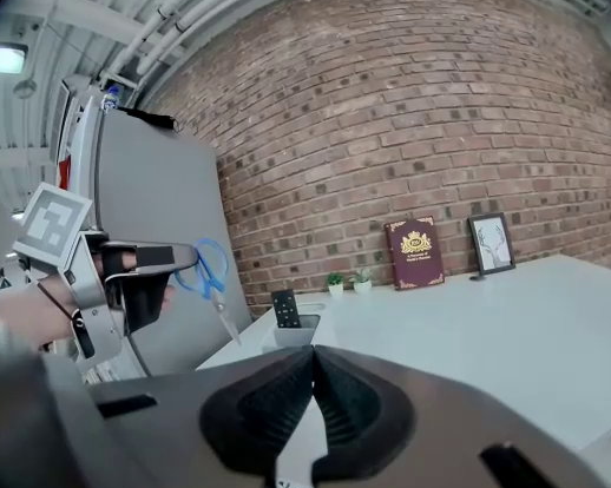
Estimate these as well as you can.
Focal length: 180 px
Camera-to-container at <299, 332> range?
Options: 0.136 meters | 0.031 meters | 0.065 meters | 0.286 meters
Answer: 0.286 meters
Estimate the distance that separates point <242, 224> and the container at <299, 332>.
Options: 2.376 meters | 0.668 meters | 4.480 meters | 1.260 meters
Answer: 0.668 meters
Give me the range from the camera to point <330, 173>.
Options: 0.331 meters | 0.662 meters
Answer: 0.662 meters
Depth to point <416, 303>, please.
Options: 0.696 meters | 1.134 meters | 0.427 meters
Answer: 0.427 meters
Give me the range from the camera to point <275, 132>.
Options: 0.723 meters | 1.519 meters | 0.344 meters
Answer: 0.723 meters
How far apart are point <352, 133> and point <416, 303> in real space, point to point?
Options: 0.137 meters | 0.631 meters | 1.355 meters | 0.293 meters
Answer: 0.631 meters
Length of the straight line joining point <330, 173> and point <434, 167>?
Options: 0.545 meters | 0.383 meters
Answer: 0.383 meters
